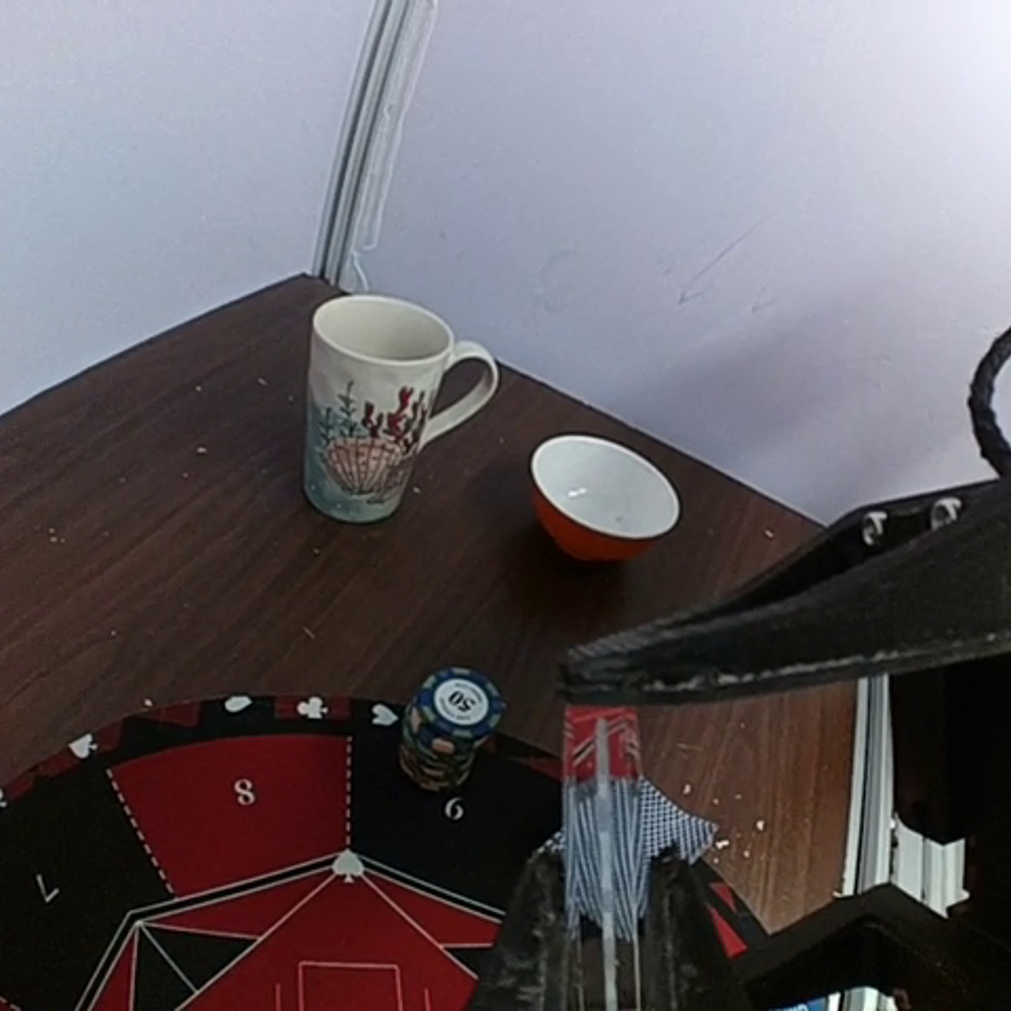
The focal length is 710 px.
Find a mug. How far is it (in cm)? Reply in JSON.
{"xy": [365, 426], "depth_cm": 42.4}
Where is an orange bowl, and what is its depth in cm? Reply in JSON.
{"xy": [605, 504], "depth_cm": 56.3}
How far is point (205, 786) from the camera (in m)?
0.300
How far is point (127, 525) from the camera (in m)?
0.398
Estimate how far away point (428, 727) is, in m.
0.314
